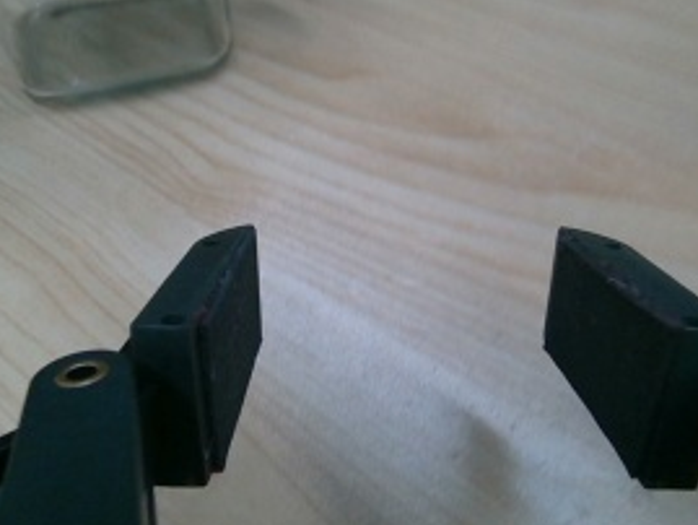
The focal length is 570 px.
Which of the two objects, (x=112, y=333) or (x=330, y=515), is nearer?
(x=330, y=515)

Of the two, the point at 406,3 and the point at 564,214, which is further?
the point at 406,3

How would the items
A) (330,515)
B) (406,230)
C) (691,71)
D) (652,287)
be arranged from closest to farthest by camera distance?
(652,287)
(330,515)
(406,230)
(691,71)

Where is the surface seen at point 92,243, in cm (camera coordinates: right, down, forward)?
(-6.7, -0.5, 14.7)

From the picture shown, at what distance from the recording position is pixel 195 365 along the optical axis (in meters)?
0.07

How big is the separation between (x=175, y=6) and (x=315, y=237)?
8.5 cm

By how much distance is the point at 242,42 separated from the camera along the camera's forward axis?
0.669 feet

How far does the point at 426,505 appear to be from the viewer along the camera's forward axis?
0.11 meters

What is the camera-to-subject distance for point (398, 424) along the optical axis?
12.0 cm

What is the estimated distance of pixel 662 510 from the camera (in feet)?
0.36

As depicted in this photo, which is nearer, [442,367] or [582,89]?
[442,367]

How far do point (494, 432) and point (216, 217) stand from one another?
89 millimetres

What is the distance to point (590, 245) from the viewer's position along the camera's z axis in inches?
3.64

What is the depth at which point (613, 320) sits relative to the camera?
8.1cm

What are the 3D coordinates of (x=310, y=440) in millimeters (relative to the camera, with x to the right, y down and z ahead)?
(-8, 37, 118)

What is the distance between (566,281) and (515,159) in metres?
0.09

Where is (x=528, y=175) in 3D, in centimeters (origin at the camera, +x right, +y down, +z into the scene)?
(5.4, -2.6, 16.7)

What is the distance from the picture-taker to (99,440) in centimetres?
5.5

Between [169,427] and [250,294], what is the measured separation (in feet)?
0.10

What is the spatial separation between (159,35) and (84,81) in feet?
0.09

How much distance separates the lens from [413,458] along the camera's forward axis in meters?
0.12

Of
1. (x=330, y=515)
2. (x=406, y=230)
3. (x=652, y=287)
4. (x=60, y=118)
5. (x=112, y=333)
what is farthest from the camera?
(x=60, y=118)

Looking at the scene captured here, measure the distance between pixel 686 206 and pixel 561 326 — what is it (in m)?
0.09
